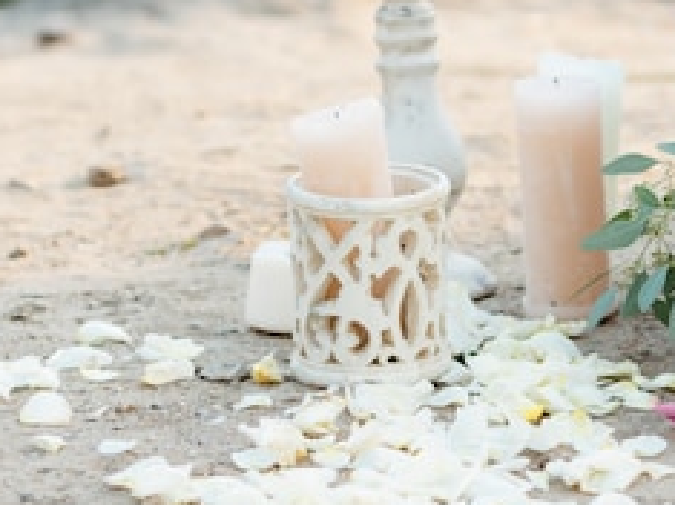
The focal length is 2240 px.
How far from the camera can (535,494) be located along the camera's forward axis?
247 cm

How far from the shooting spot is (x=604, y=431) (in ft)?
8.52

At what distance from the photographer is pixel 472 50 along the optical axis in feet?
16.4

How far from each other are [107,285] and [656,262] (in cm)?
85

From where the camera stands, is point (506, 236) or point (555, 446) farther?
point (506, 236)

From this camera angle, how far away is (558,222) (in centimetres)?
302

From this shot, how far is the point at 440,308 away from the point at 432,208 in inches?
5.3

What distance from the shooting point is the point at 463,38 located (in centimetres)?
515

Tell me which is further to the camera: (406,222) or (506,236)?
(506,236)

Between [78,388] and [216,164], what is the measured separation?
115 cm

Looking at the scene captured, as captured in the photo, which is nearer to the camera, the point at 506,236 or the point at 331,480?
the point at 331,480

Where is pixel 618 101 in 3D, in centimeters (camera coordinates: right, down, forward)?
(39, -21, 308)

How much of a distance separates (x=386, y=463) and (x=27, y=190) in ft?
4.78

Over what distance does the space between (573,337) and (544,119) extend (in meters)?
0.30

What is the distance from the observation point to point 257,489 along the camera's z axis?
2.43 meters

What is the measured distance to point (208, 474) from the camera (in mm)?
2526

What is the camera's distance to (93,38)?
207 inches

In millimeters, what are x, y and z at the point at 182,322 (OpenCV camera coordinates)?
(-210, 95, 3065)

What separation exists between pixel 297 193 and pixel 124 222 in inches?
34.5

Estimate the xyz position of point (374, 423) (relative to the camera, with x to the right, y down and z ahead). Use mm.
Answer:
(44, 199, 2636)

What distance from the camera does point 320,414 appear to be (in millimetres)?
2651
